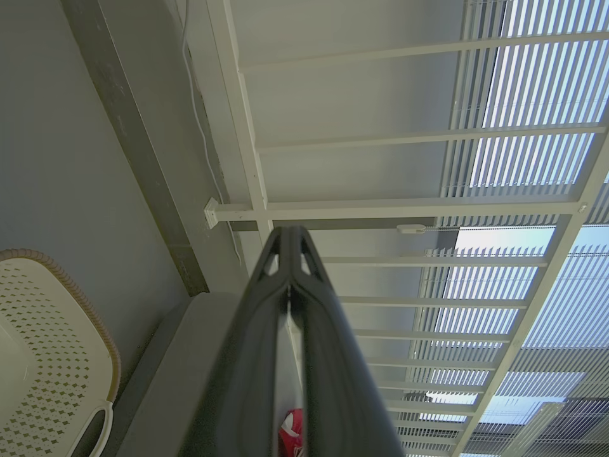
Please compute the straight-line distance between the point at 596,138 and the point at 576,190. (in centimetres) Just the number.
12.9
How far does the point at 233,240 sit from the point at 92,41 in centimetres? Just the number.
72.3
Say the depth of the point at 520,229. (in centimetres) Just the number.
98.6
Check: the point at 394,172 nearer than 51 centimetres to camera?
No.
Depth reading at the point at 92,41 in centimetres? Just the number.
50.7
Give me the range from the camera to the point at 233,240. (in centimetres) Just the number.
110.6
